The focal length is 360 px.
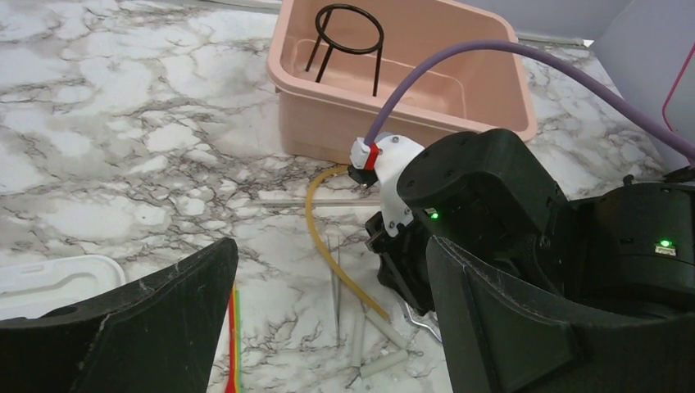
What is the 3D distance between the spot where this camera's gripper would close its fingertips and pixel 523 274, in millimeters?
115

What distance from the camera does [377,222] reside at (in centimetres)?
30.3

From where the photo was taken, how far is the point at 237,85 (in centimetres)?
48.9

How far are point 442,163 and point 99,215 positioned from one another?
356mm

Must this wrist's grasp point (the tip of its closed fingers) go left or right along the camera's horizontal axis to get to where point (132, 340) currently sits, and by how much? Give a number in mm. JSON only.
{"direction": "left", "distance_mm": 39}

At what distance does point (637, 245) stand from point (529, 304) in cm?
13.5

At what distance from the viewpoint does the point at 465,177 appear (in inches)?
7.15

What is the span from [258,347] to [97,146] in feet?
0.948

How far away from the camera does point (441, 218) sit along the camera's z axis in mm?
197

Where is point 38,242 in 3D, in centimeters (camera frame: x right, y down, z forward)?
(-30.3, 4.1, 34.1)

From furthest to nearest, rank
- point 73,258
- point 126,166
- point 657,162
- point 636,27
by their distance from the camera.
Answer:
point 636,27 > point 657,162 > point 126,166 > point 73,258

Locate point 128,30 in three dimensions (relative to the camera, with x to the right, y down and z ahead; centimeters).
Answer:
(-30.8, -23.5, 48.5)

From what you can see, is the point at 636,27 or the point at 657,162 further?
the point at 636,27

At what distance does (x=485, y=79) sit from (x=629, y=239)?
364 mm

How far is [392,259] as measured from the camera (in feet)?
0.948

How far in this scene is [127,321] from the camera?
0.240 ft

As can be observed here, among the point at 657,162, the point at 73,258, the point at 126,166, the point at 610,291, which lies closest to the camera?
the point at 610,291

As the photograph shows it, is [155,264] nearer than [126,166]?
Yes

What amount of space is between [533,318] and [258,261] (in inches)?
13.72

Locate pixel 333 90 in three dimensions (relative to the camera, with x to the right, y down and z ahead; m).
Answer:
(-0.016, -0.103, 0.331)

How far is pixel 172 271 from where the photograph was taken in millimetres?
102

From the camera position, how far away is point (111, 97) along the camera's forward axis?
431 millimetres

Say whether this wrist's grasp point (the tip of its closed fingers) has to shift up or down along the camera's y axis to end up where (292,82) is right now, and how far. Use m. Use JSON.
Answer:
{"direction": "up", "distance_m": 0.127}

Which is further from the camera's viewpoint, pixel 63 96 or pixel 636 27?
pixel 636 27

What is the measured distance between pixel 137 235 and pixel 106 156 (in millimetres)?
105

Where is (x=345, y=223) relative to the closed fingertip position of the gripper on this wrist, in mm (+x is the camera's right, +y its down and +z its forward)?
(1, 9, 284)

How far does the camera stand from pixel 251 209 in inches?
16.19
